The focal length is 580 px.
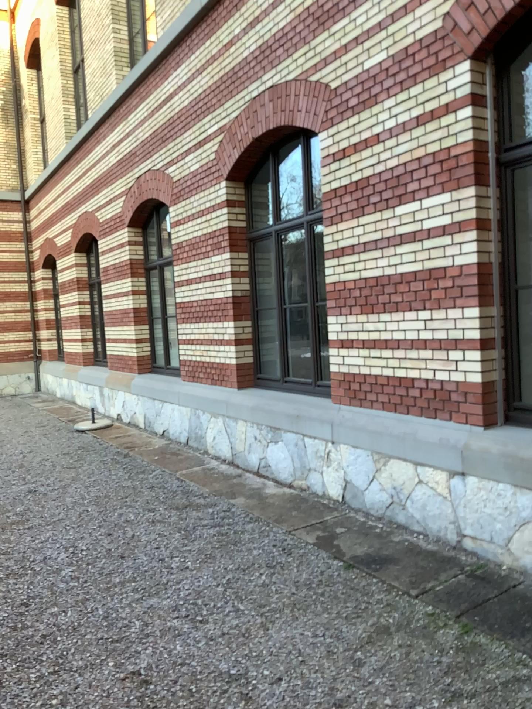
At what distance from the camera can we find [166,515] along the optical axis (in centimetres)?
489

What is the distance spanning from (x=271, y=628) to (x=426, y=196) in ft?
9.58

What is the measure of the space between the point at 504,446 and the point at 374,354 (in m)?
1.32

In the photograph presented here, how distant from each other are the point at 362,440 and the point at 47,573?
250 cm

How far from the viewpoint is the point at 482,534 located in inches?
147

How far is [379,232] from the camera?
444cm

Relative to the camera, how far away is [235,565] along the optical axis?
12.6 ft

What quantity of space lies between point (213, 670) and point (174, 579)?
1.05 meters

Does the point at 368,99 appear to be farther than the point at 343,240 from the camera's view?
No

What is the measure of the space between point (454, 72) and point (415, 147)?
518mm

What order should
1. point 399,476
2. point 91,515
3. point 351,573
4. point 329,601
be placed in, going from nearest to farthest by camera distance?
point 329,601, point 351,573, point 399,476, point 91,515

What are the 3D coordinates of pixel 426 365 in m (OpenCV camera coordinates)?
(1.16, 0.13, 4.16)

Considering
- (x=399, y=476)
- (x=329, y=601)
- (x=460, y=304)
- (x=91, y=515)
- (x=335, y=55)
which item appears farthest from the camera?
(x=91, y=515)

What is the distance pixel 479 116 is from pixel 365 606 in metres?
3.09

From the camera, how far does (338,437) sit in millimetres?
4902

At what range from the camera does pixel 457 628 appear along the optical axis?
9.77 ft

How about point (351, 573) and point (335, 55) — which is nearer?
point (351, 573)

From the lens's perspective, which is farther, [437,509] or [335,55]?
[335,55]

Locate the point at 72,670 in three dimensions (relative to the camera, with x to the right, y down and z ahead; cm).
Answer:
(-93, 156, 281)

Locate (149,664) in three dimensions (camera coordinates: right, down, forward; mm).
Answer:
(-554, 1530, 2799)

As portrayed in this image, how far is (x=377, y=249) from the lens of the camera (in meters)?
4.48

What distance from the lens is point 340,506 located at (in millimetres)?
4793

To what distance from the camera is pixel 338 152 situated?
4770 millimetres
